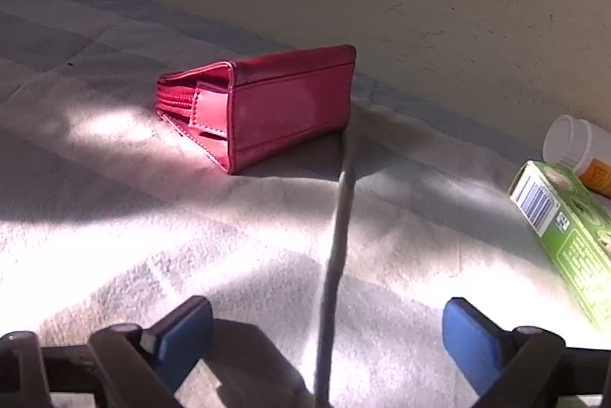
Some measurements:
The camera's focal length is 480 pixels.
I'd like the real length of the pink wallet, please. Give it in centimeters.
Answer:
10.4 cm
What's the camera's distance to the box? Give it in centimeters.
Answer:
21.7 cm
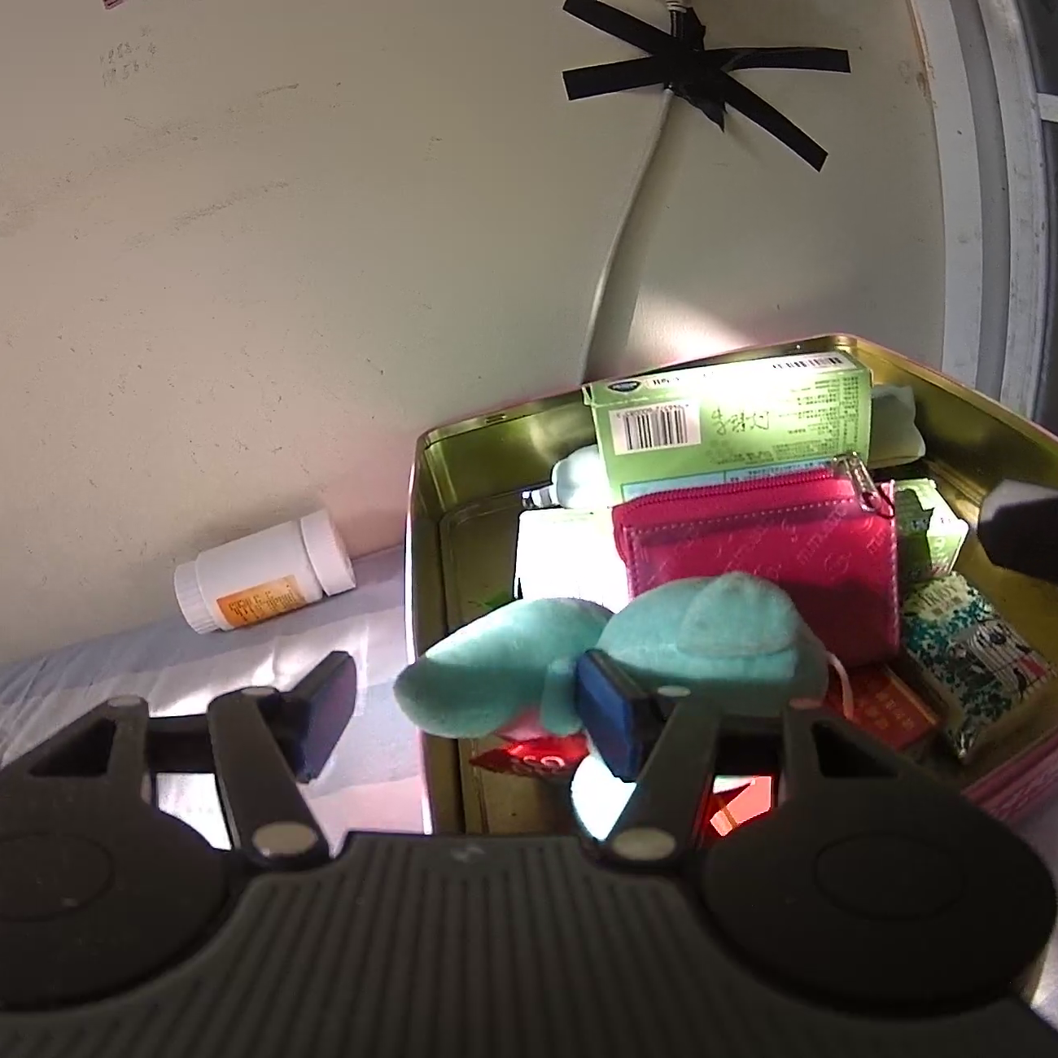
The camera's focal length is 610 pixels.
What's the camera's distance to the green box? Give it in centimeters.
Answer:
22.9 cm
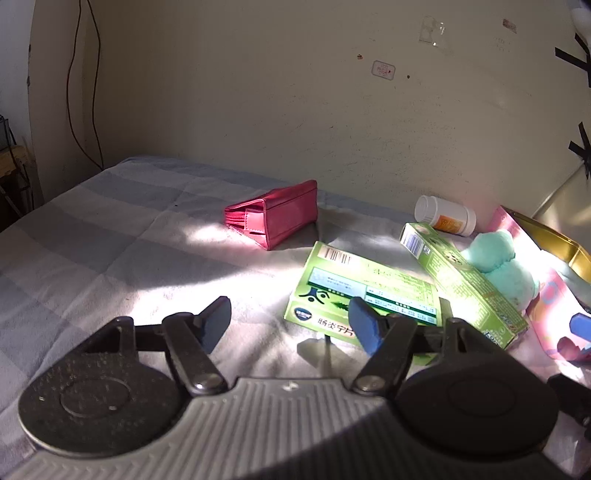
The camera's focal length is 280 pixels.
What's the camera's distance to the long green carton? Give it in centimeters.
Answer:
23.5 cm
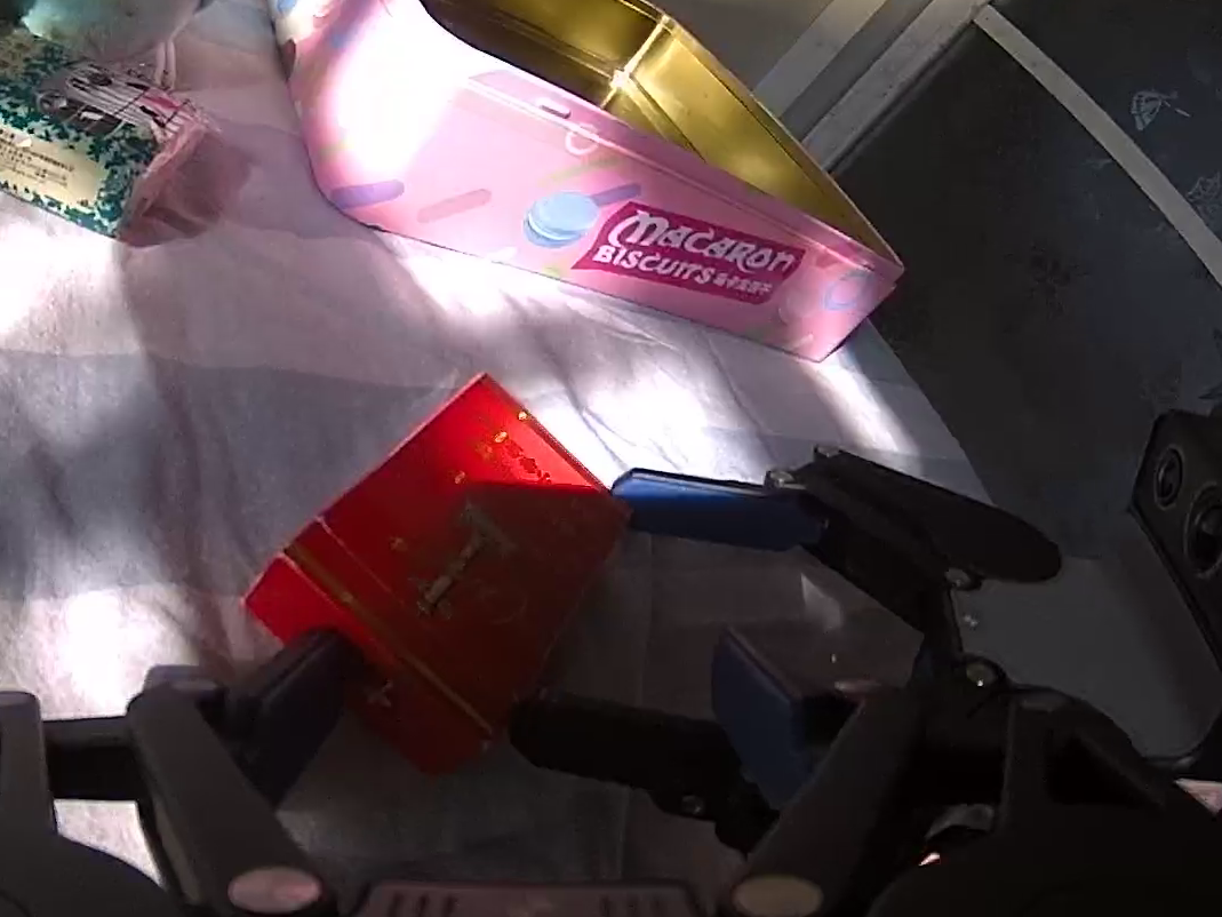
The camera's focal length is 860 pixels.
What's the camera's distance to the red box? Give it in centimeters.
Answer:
16.7 cm
